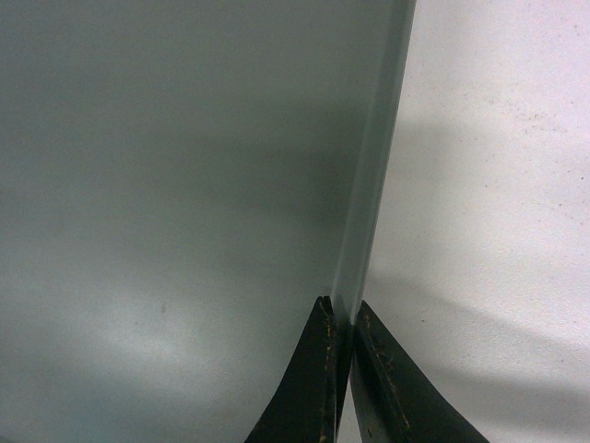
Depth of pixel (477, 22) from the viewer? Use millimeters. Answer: Around 140 millimeters.
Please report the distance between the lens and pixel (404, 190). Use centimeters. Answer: It's 13.0 centimeters away.
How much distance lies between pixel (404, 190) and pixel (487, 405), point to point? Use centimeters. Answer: 7.4 centimeters
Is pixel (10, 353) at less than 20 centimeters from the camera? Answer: Yep.
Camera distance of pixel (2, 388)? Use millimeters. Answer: About 120 millimeters from the camera.
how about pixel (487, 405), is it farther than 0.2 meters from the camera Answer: Nope.
